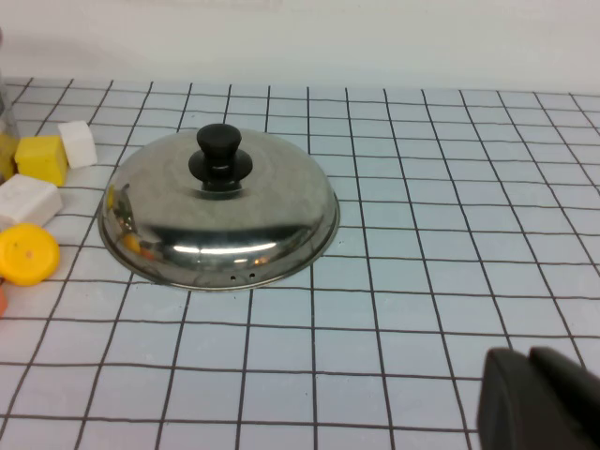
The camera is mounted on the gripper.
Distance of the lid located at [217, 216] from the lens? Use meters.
From where the picture was taken, the lid located at [217, 216] is about 0.456 meters away.
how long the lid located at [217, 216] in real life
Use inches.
Based on the photo, the length of the lid located at [217, 216] is estimated at 8.0 inches.
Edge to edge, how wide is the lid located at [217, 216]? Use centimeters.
The lid located at [217, 216] is roughly 13.7 centimeters across.
